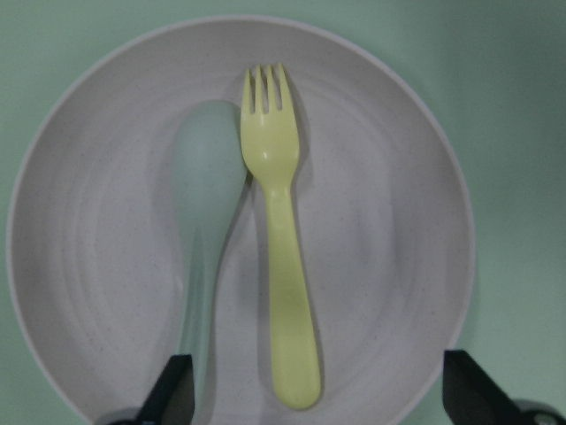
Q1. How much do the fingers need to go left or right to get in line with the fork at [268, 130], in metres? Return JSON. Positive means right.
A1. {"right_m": -0.020}

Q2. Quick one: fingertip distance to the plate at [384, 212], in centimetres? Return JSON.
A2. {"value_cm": 8.1}

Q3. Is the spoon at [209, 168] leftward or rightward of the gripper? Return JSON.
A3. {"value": "left"}

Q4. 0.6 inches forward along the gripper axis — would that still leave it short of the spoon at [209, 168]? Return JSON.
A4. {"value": true}

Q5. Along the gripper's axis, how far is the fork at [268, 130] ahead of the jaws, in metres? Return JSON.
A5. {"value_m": 0.038}

